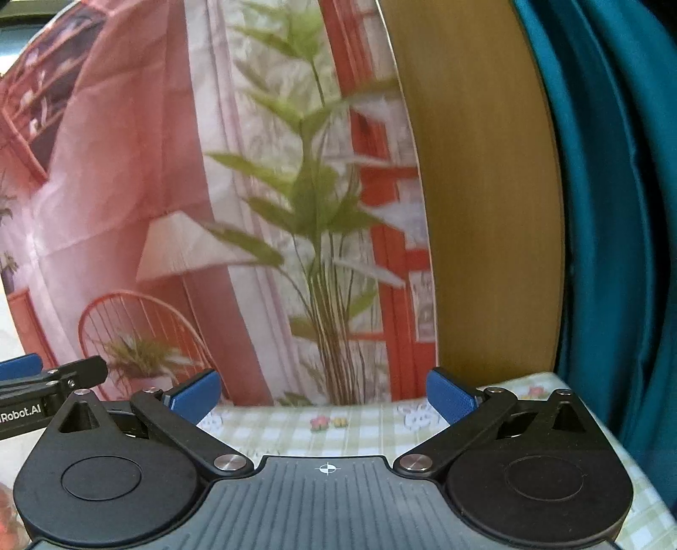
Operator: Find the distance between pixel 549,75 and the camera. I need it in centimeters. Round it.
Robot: I'd estimate 40 centimeters.
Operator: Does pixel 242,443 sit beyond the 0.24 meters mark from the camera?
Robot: Yes
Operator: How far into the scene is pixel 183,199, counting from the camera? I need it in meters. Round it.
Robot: The camera is 0.55 meters from pixel 183,199.
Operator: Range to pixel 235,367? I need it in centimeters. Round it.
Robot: Pixel 235,367 sits about 69 centimeters away.
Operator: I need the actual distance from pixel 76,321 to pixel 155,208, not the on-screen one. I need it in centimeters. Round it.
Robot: My estimate is 42 centimeters.
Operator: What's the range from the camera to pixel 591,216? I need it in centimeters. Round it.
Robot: It's 43 centimeters away.
